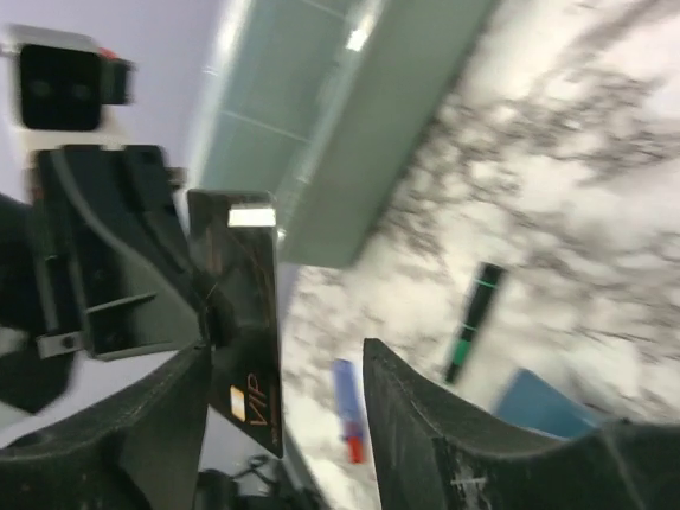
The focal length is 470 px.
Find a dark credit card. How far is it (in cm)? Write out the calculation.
Position in the image: (233, 230)
Opposite edges: (231, 192), (239, 428)
Size in pixels = √((239 − 231)² + (428 − 192)²) = 236 px
Actual size ≈ 8.1 cm
Depth = focal length × actual size ÷ size in pixels = 470 × 8.1 ÷ 236 = 16.1 cm
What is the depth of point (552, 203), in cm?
30.8
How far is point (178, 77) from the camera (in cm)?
68.6
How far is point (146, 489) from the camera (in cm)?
8.7
